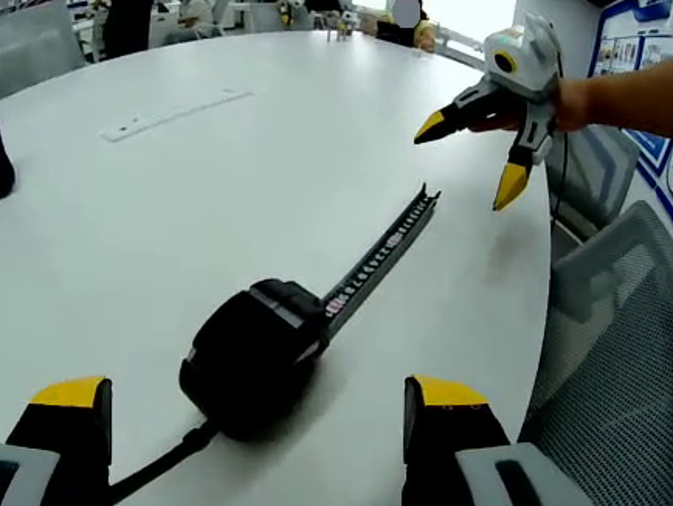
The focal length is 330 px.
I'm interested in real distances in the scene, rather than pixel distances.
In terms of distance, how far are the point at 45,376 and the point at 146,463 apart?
105 millimetres

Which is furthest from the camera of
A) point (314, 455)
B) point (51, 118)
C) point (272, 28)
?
point (272, 28)

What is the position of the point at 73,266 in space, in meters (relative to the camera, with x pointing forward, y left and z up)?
(0.229, 0.236, -0.017)

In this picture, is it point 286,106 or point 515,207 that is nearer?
point 515,207

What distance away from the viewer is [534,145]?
0.917 ft

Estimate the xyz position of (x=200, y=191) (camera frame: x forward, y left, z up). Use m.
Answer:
(0.338, 0.149, 0.068)

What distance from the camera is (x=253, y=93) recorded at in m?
0.589

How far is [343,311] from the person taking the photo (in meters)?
0.249

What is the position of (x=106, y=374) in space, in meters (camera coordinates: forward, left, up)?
(0.179, 0.157, -0.092)

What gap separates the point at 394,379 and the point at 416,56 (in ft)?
5.134

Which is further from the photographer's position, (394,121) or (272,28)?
(272,28)

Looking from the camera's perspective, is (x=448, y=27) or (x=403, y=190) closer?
(x=403, y=190)

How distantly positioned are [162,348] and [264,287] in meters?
0.117

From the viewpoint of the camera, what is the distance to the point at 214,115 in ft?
1.605

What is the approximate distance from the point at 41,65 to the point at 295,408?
114.1 cm

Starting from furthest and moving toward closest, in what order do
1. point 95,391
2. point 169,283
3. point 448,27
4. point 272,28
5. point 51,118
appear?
point 448,27
point 272,28
point 51,118
point 169,283
point 95,391

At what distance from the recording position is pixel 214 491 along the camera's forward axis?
0.150m

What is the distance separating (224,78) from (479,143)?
23.34 inches

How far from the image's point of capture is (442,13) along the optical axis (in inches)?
166.03

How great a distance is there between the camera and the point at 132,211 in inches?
11.57

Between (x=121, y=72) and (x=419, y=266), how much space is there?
2.867 feet

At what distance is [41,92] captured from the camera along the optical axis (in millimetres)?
516

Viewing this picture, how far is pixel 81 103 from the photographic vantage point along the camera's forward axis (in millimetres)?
477
